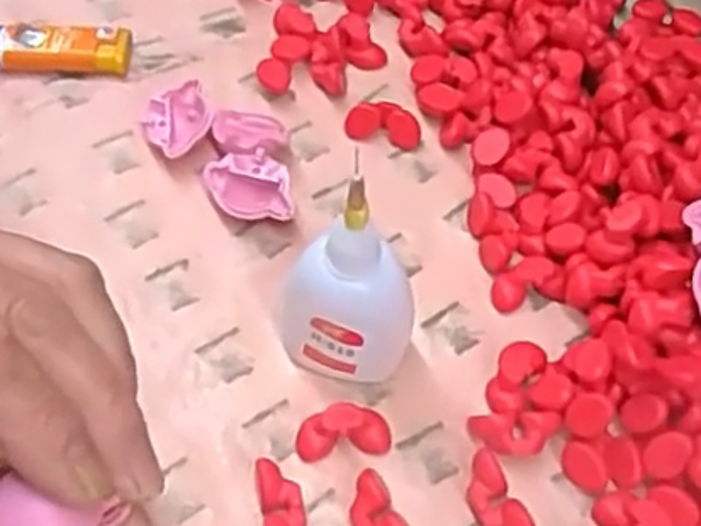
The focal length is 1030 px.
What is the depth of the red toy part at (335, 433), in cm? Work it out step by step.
Endpoints: (294, 444), (391, 434)
Real span ~ 3.3 cm
Span in pixels = sqrt((391 - 294)**2 + (444 - 434)**2) = 98 px
Depth = focal length * real span / span in pixels = 1030 * 3.3 / 98 = 34.7 cm
